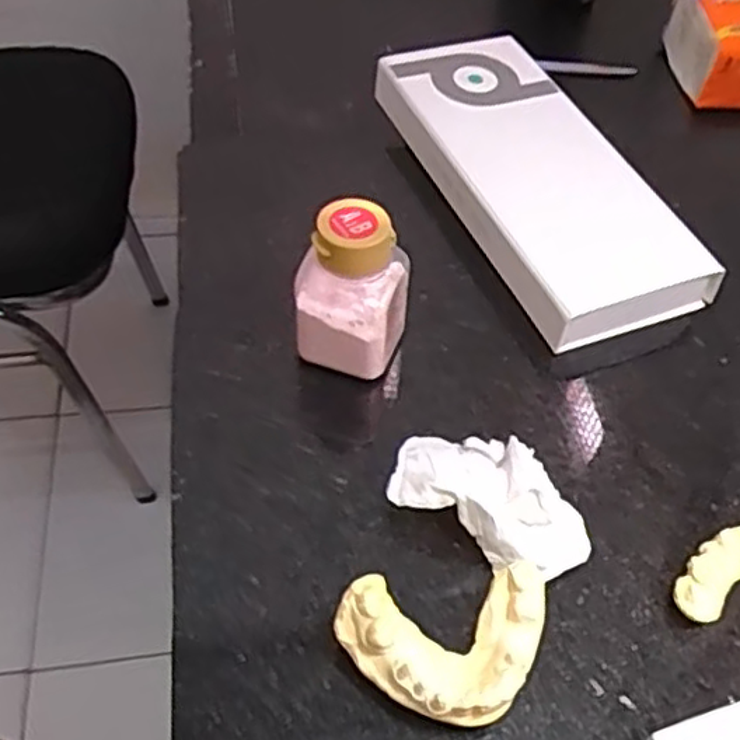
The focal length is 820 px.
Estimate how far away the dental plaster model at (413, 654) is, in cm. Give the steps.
Edge pixels: (333, 633), (543, 633)
Physical span ≈ 7.3 cm
Apparent span = 543 − 333 = 210 px
Distance from the camera = focal length × physical span ÷ apparent span = 820 × 7.3 ÷ 210 = 28.5 cm
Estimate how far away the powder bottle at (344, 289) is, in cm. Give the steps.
Edge pixels: (362, 198), (344, 376)
Physical span ≈ 7.6 cm
Apparent span = √((362 − 344)² + (376 − 198)²) = 179 px
Distance from the camera = focal length × physical span ÷ apparent span = 820 × 7.6 ÷ 179 = 34.8 cm
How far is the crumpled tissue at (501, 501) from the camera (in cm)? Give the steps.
Edge pixels: (405, 441), (589, 556)
Physical span ≈ 8.7 cm
Apparent span = √((589 − 405)² + (556 − 441)²) = 217 px
Distance from the camera = focal length × physical span ÷ apparent span = 820 × 8.7 ÷ 217 = 32.9 cm
